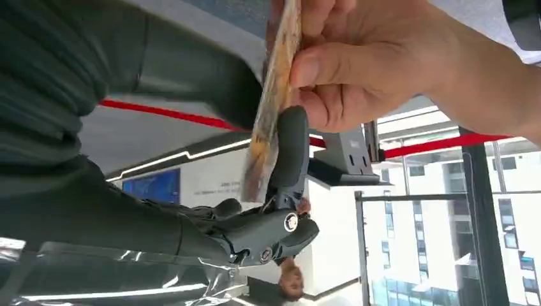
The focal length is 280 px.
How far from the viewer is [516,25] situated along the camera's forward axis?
692mm

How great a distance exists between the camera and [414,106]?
3264 millimetres

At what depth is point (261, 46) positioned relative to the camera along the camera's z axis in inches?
83.74
